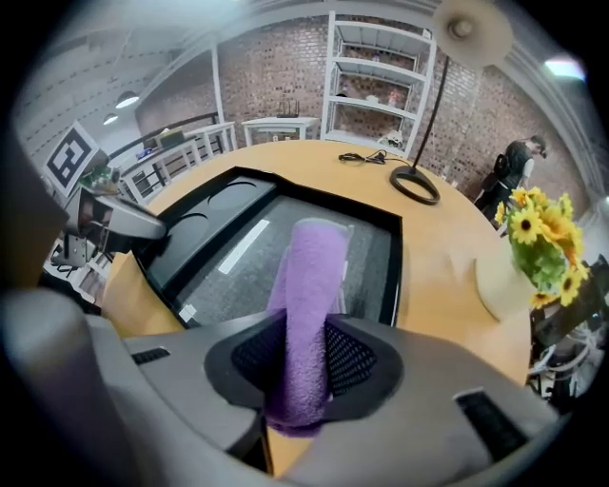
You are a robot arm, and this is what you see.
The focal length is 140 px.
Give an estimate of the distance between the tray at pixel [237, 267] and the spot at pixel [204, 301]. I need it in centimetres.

Approximately 4.9 cm.

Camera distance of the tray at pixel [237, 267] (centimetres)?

Approximately 14.7 cm.

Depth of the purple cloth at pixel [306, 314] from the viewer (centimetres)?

Approximately 8.7 cm.

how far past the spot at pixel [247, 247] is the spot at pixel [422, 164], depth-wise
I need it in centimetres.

Approximately 141.6 cm.

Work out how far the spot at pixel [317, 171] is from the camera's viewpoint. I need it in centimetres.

Approximately 32.6 cm.

